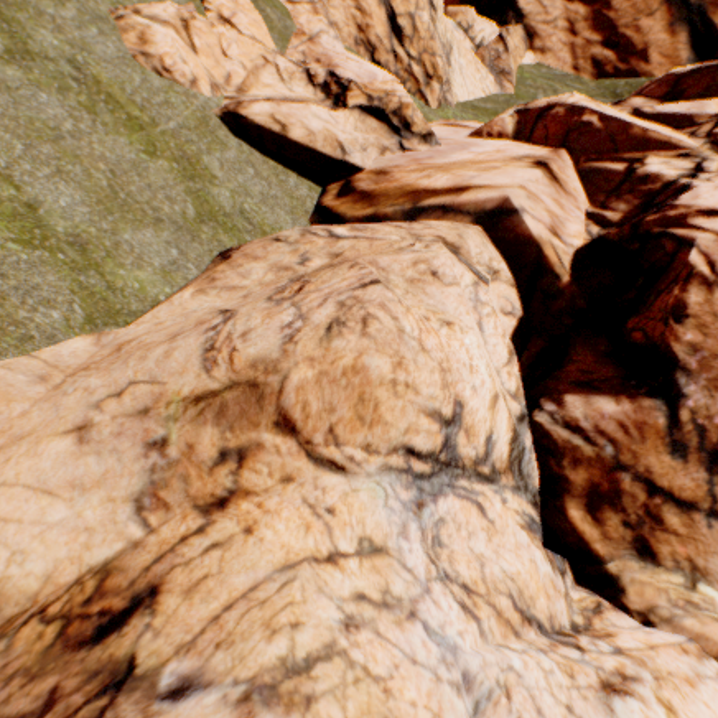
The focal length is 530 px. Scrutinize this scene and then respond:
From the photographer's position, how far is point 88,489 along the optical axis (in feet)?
17.6

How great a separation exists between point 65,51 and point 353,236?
19.1 ft

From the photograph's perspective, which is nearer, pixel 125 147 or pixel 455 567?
pixel 455 567

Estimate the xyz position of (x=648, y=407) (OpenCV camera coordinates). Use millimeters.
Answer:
(3937, 660, 6762)

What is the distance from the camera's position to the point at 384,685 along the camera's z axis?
11.9 feet

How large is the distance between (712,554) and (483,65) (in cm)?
2401

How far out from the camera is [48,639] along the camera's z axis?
4193 millimetres

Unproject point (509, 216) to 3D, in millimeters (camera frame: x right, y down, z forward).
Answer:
(2931, -2745, 9906)

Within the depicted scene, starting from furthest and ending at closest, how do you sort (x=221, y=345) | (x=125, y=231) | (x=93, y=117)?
(x=93, y=117) → (x=125, y=231) → (x=221, y=345)

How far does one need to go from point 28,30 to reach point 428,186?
7.33 metres

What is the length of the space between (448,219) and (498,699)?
8.45m

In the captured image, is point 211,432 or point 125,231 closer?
point 211,432

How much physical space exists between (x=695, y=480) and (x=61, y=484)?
7.46 metres

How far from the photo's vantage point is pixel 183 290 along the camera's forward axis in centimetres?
821

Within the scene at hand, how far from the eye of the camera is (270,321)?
250 inches

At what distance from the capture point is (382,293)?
6.32 metres

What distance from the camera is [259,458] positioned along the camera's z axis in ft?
18.4

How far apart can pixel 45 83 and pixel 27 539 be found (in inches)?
295

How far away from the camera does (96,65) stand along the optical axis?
9.95 metres

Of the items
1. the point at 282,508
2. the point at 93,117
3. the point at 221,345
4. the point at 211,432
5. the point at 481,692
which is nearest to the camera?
the point at 481,692

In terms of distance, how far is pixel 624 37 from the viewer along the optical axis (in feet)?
87.8

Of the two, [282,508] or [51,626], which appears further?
[282,508]

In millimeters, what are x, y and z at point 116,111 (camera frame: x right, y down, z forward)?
(-4102, -4252, 9600)
